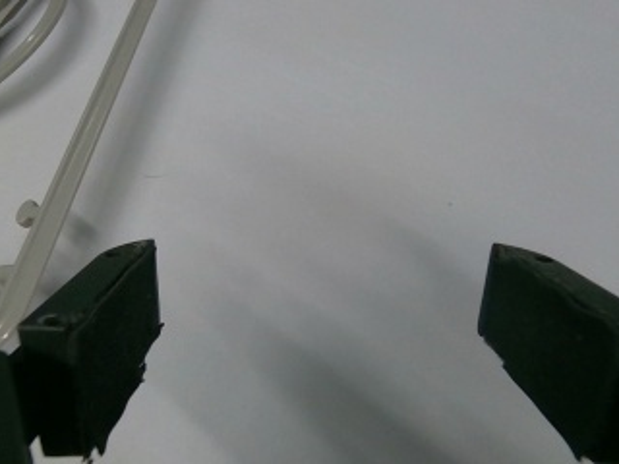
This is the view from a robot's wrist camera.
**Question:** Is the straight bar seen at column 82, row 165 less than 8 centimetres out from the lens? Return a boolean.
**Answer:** False

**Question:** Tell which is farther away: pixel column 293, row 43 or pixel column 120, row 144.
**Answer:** pixel column 293, row 43

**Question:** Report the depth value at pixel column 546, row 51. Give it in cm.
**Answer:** 20.5

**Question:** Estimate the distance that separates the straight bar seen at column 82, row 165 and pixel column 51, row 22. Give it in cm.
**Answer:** 11.3

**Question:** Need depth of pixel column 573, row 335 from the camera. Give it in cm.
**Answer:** 7.2

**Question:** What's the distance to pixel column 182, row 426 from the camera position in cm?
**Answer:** 12.9

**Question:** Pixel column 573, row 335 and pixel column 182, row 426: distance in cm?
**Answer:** 11.0

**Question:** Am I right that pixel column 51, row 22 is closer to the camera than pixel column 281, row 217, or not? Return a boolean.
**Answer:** False

